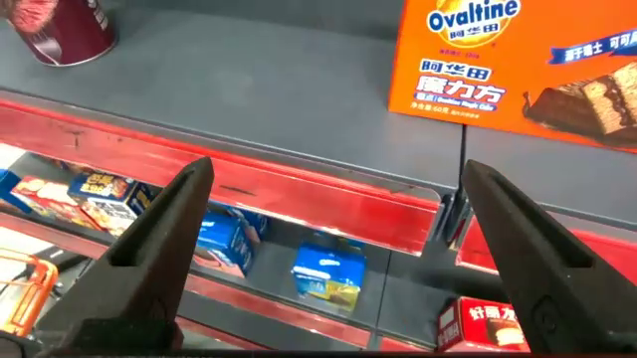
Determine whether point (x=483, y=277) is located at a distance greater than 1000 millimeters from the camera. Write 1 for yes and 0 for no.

0

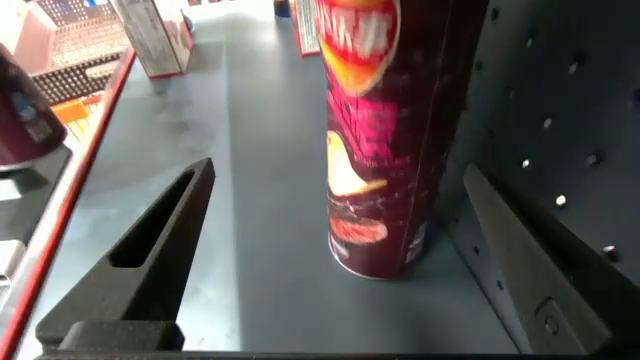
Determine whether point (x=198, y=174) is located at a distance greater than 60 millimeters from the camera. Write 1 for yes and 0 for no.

1

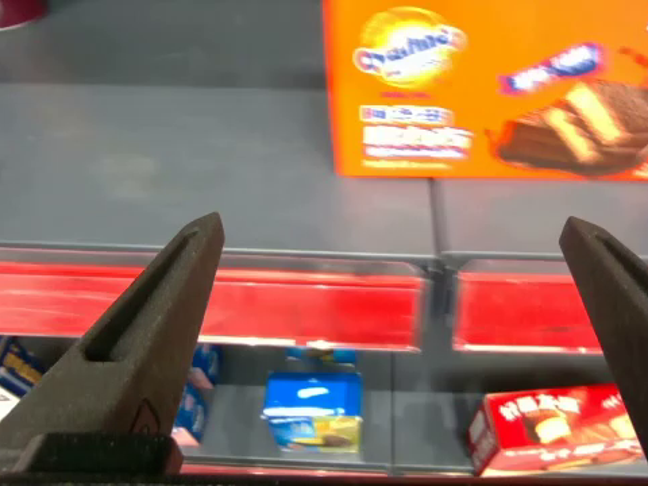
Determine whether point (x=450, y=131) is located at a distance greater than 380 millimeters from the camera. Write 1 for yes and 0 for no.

0

